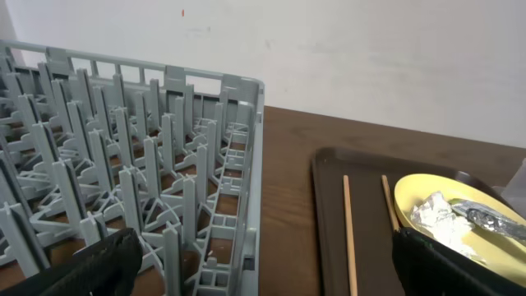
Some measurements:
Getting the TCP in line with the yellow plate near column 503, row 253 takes 11.6 inches to the right and 7.4 inches down.
